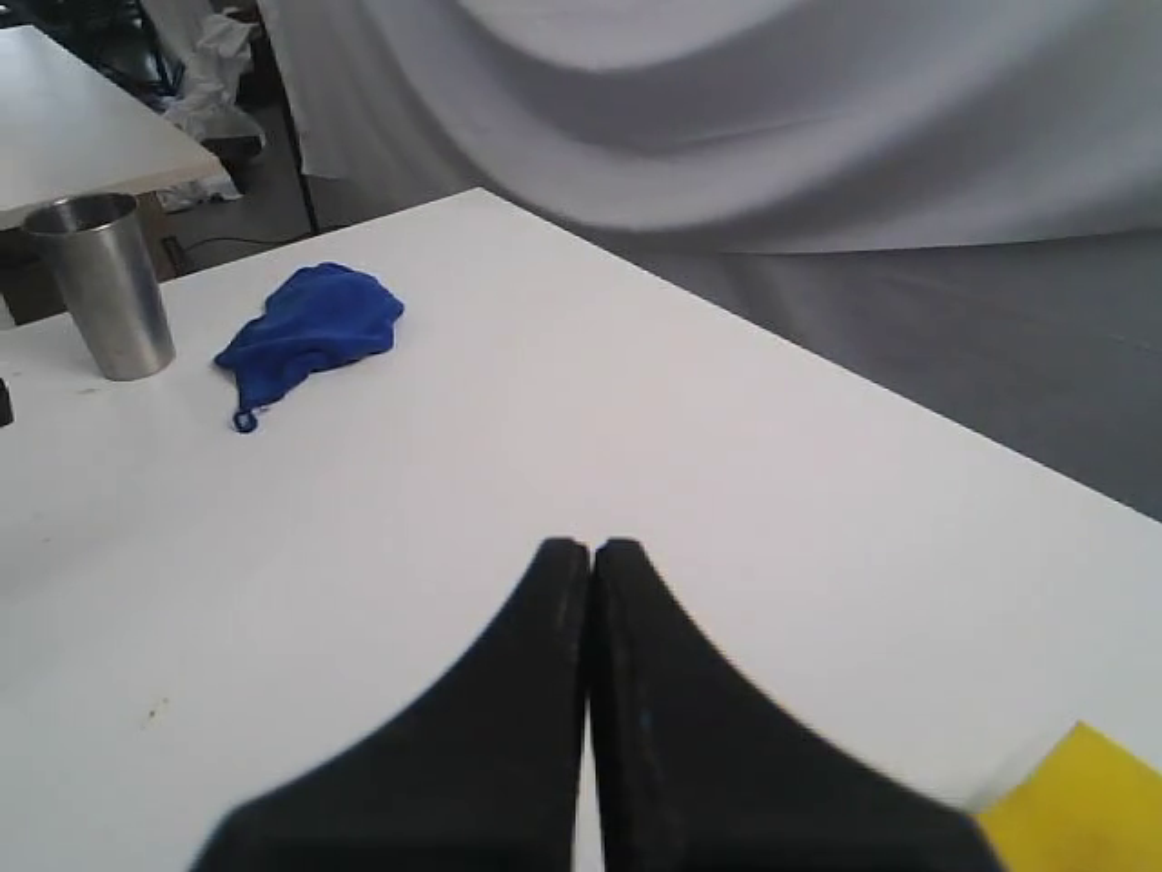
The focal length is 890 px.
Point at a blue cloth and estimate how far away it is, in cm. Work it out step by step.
Location: (311, 336)
Edge pixels: (233, 375), (381, 287)
Apparent size = √((381 - 233)² + (375 - 287)²) = 172 px
True size ≈ 16.0 cm
Distance = focal length × true size / apparent size = 890 × 16.0 / 172 = 82.8 cm
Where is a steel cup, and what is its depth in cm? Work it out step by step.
Location: (109, 280)
Edge pixels: (75, 197), (125, 381)
Apparent size = √((125 - 75)² + (381 - 197)²) = 191 px
True size ≈ 15.7 cm
Distance = focal length × true size / apparent size = 890 × 15.7 / 191 = 73.2 cm
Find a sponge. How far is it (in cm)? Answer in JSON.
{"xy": [1073, 811], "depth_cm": 37.5}
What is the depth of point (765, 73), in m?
1.313
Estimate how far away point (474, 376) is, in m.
0.789
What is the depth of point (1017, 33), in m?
1.052
